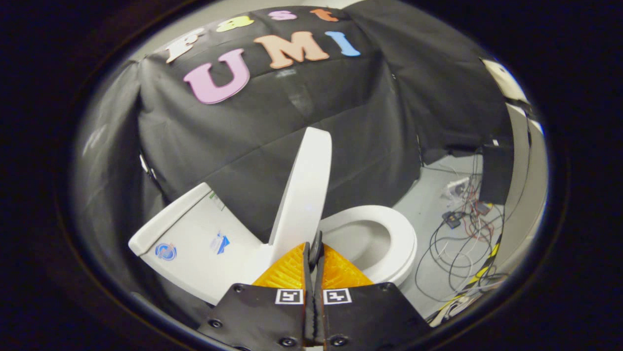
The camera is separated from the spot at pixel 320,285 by 7.3 cm.
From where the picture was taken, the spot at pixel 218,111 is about 56.3 cm away.
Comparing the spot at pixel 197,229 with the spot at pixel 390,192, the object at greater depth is the spot at pixel 390,192.
